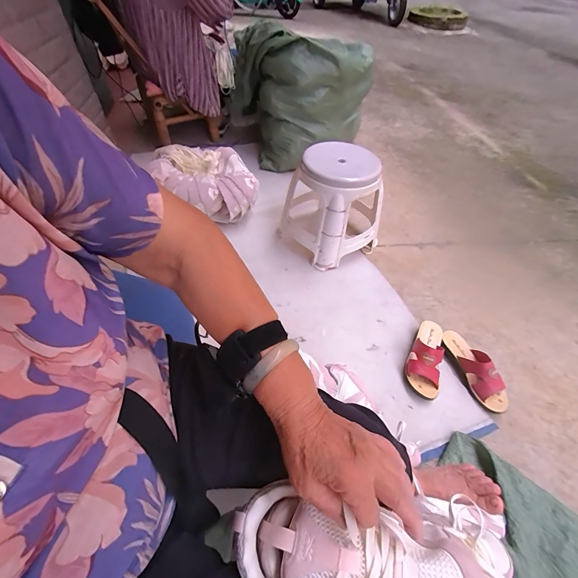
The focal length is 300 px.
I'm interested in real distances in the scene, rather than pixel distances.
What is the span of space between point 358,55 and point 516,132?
140.3cm

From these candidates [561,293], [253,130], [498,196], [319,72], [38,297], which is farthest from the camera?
[253,130]

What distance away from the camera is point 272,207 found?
4.208 feet

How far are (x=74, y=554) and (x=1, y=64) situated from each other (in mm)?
301

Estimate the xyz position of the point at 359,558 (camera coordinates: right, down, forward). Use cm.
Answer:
(6.1, 23.3, 26.1)

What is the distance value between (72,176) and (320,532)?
1.124ft

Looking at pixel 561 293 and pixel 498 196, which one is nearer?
pixel 561 293

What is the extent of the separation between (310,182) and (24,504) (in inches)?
34.56

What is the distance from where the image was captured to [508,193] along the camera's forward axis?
1.47 m

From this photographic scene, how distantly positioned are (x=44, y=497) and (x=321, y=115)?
53.47 inches

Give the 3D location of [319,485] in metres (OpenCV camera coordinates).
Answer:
(0.025, 0.161, 0.248)

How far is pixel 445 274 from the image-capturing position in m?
1.04

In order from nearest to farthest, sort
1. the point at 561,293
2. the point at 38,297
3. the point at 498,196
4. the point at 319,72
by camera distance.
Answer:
the point at 38,297
the point at 561,293
the point at 319,72
the point at 498,196

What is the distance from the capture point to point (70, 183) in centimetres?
18.9

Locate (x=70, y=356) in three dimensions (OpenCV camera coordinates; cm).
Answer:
(-13.5, 4.2, 18.8)

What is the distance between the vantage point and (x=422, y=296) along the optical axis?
99.2 centimetres

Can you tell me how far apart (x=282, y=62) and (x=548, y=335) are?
1.27m

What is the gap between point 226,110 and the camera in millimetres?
1661

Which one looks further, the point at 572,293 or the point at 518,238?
the point at 518,238

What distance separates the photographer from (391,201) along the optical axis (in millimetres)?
1334

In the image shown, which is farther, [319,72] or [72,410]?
[319,72]

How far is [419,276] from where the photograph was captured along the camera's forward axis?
1.05m

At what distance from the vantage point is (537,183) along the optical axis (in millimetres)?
1579
